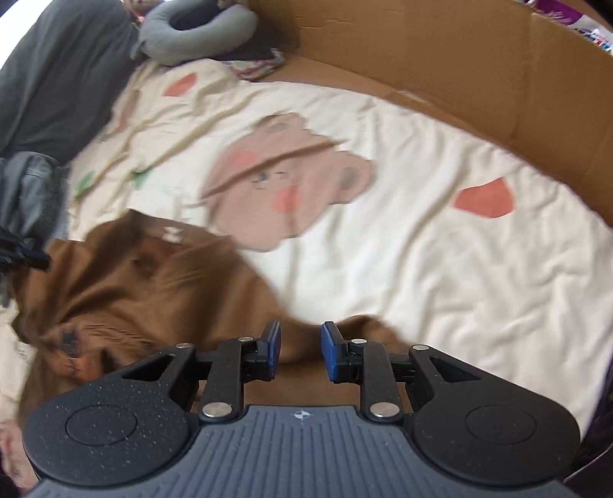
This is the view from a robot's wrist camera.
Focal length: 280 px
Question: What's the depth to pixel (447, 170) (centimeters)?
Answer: 29.3 cm.

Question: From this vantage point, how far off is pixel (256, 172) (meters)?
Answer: 0.348 m.

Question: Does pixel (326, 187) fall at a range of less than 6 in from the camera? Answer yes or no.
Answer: No.

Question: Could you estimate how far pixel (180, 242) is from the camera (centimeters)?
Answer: 30.5 cm.

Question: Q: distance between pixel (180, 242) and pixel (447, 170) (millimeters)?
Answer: 319 mm.

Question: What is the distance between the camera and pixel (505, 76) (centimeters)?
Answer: 24.1 cm.

